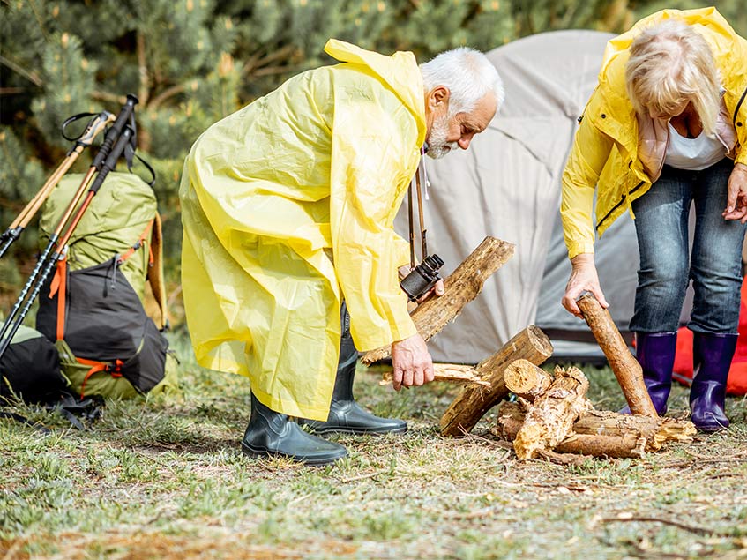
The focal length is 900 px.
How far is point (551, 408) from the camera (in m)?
2.979
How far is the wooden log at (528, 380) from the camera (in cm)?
304.7
